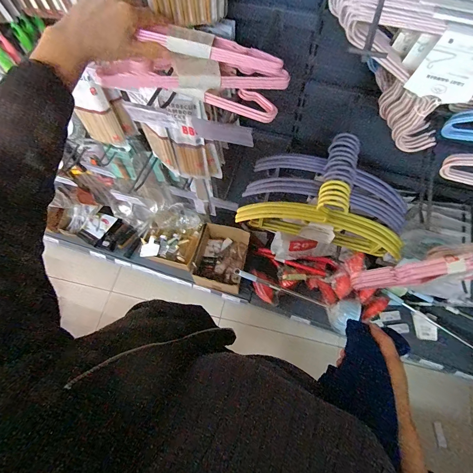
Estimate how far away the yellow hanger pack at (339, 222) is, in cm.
67.9
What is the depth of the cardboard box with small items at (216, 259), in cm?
136.6
